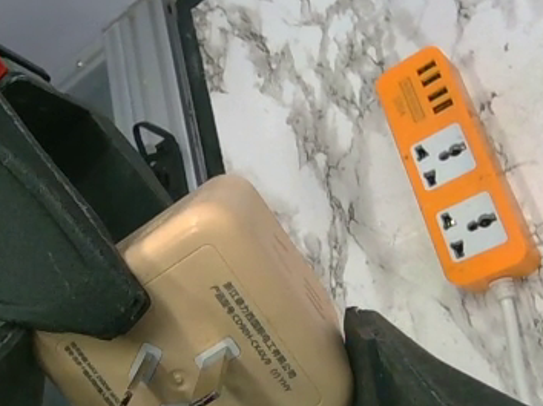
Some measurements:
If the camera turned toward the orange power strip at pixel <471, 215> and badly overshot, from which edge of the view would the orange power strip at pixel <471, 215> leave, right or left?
left

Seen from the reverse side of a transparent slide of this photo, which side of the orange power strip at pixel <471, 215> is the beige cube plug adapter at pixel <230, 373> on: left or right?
right

